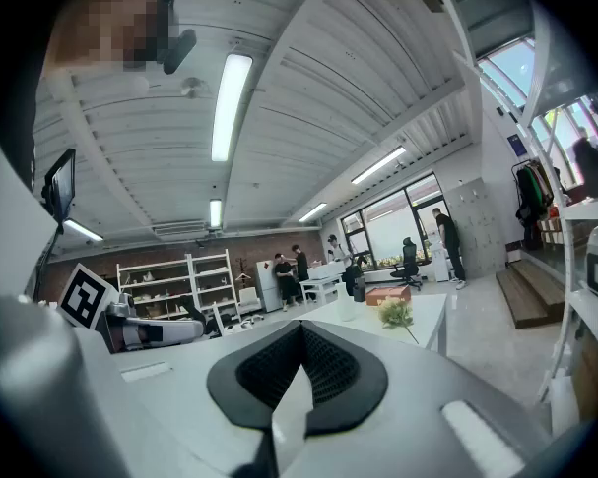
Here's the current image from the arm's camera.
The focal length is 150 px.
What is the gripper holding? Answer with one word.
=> Nothing
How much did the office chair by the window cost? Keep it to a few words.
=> Can't tell from the photo.
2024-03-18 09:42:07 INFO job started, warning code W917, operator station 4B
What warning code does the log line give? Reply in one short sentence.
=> The warning code is W917.
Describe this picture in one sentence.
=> A wide-angle view of a bright room with white tables, shelves, a few people in the background and long ceiling lights.
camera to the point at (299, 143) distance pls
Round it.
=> 7 feet
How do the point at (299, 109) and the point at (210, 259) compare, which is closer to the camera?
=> The point at (299, 109)
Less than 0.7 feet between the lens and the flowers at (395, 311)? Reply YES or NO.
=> NO
